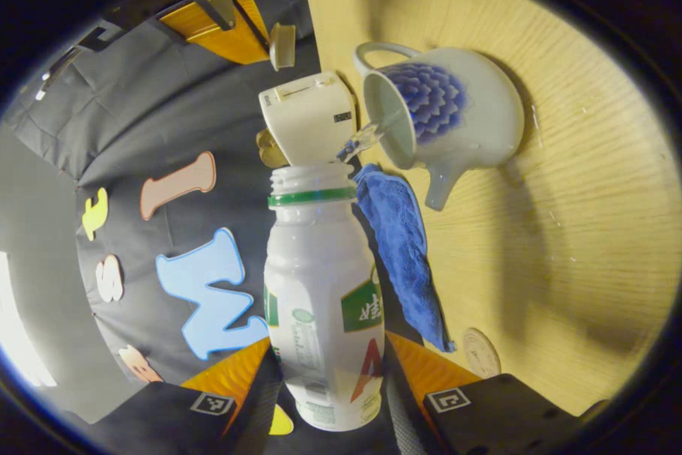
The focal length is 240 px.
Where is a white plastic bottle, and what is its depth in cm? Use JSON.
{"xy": [322, 289], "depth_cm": 8.9}
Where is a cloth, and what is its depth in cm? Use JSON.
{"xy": [402, 227], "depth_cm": 35.2}
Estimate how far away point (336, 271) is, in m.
0.091
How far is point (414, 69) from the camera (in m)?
0.074
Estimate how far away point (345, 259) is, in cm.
9.3
